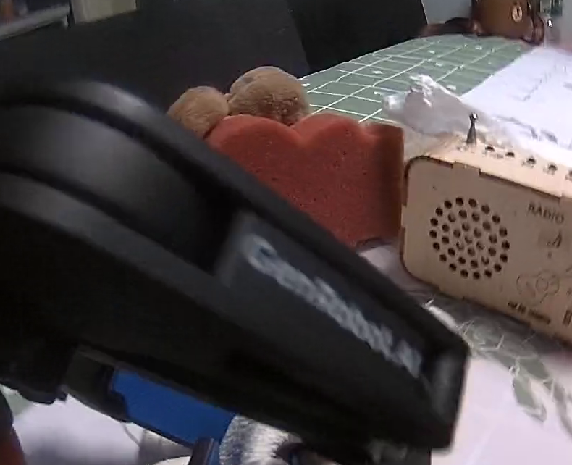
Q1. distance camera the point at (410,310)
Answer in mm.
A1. about 81 millimetres

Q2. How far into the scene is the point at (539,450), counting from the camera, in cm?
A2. about 18.4 centimetres

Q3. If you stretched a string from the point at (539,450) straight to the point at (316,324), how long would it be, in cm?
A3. about 16.5 centimetres

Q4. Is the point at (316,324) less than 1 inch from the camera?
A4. nope

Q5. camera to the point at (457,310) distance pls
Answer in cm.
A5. about 26.1 centimetres

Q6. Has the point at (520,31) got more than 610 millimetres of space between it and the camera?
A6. yep

